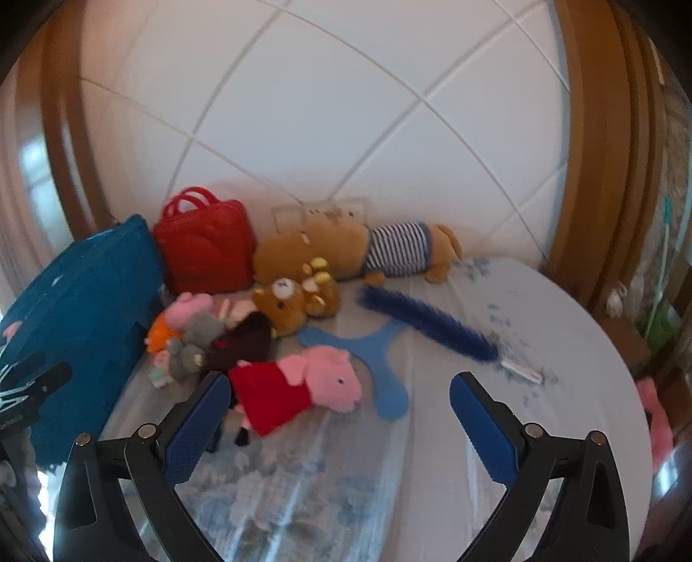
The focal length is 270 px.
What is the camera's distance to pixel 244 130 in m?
0.545

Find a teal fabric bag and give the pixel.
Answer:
[87,311]

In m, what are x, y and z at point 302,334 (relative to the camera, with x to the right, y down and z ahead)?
(-0.077, 0.082, 0.535)

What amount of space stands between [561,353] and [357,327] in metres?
0.437

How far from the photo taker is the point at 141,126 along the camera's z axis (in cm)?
50.0

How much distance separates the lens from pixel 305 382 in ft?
1.231

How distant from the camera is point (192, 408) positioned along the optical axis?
3.06 inches

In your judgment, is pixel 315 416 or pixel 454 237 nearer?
pixel 315 416

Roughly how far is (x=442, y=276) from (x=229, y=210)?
536 mm

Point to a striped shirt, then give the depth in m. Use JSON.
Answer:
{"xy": [401, 249], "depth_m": 0.585}

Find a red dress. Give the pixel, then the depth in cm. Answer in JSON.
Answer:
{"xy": [303, 387], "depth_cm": 37.2}

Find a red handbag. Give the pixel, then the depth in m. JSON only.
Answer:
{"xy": [208, 247], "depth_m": 0.582}

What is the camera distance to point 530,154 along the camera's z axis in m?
0.510

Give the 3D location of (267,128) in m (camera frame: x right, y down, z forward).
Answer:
(-0.179, -0.405, 0.545)

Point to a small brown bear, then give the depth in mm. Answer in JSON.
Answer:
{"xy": [286, 303], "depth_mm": 504}

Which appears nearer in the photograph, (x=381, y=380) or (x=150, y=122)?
(x=381, y=380)

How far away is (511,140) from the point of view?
0.500m

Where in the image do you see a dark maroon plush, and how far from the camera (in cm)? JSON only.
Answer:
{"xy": [247, 342], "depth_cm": 45.1}

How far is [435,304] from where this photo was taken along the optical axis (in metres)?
0.555

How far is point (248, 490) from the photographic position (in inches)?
11.76

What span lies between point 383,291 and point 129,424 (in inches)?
24.96

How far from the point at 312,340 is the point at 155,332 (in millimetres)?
360

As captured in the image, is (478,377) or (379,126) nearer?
(478,377)
